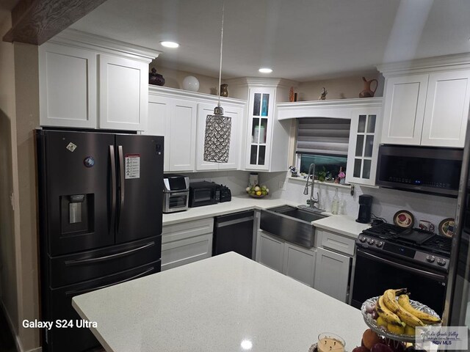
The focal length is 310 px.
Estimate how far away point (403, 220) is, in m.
2.98
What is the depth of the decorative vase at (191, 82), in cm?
339.3
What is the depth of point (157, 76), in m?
3.08
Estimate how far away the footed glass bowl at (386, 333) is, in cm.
89.9
